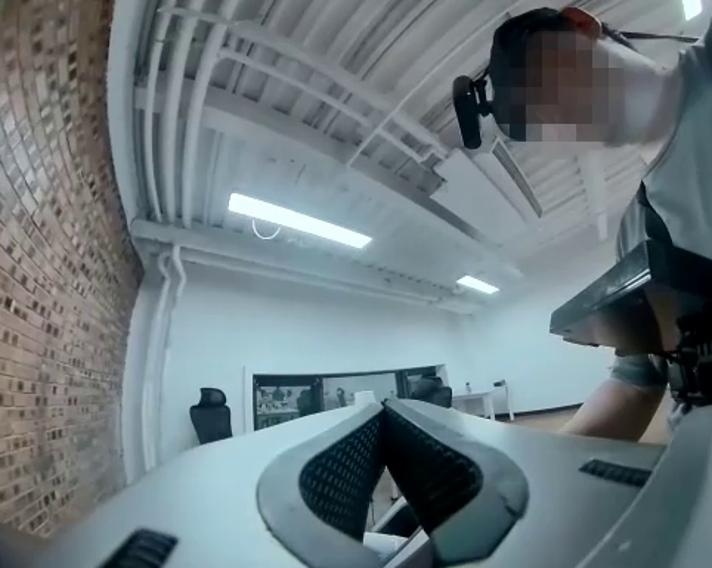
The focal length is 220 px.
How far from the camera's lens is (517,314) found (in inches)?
132.56

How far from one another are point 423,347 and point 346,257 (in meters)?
2.385

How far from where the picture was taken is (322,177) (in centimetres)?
190.2

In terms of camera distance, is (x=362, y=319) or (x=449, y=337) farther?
(x=449, y=337)

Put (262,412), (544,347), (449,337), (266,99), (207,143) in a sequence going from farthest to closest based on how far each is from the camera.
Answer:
(449,337), (544,347), (262,412), (207,143), (266,99)

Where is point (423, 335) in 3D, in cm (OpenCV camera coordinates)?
(128.2, 100.8, 410.1)

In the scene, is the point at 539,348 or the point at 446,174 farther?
the point at 539,348

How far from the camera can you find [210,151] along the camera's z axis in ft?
5.113

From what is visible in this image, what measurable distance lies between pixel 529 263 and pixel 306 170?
3913mm

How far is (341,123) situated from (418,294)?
8.611ft

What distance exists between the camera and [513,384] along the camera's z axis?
3.187 meters

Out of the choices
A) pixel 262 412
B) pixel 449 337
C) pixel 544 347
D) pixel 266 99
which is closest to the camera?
pixel 266 99

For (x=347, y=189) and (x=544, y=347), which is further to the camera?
(x=544, y=347)

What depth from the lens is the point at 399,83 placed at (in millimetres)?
1192

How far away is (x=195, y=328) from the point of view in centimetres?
213.1

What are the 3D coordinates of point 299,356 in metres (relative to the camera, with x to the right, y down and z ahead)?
(-0.718, 0.895, 2.706)

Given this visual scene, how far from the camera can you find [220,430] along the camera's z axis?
1750mm

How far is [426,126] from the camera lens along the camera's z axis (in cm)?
148.7

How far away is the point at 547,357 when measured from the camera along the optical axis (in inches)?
109.71

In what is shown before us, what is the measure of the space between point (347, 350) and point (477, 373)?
272.9cm

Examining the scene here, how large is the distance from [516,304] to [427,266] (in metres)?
1.933

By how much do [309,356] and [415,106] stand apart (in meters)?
2.838

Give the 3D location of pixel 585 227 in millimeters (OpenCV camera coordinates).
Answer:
(3758, -959, 2491)
